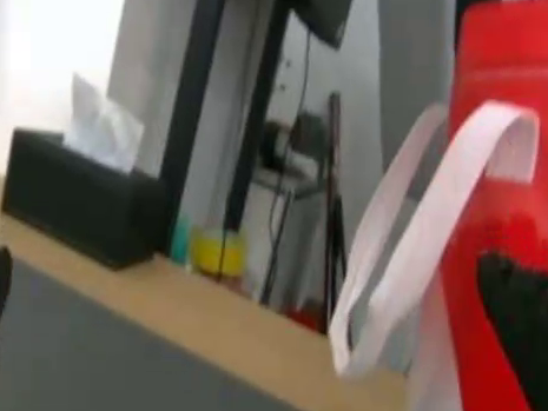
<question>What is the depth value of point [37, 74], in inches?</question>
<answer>37.7in</answer>
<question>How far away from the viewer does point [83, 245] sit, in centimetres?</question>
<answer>80.2cm</answer>
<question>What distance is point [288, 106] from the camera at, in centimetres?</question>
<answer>306.6cm</answer>
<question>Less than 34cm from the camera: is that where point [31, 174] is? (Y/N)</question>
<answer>N</answer>
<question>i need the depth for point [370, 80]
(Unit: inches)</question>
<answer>114.9in</answer>
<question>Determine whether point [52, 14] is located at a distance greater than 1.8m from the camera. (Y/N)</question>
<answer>N</answer>
